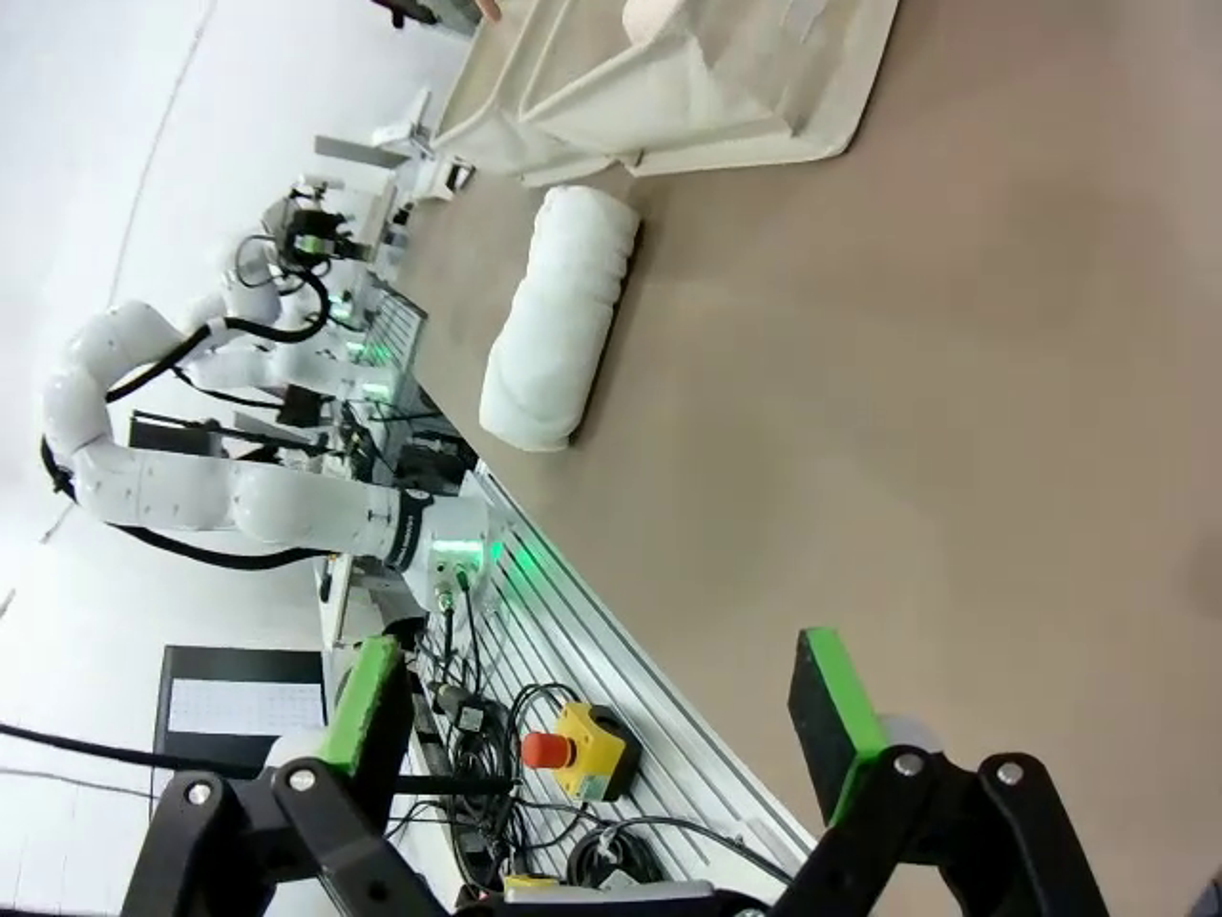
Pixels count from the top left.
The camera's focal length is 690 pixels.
wondering how long the white towel is Answer: About 8.3 inches.
What does the white towel measure across? Answer: I'd estimate 3.2 inches.
Do you think the yellow emergency-stop box or the white towel is closer to the camera? Answer: Pretty sure it's the white towel.
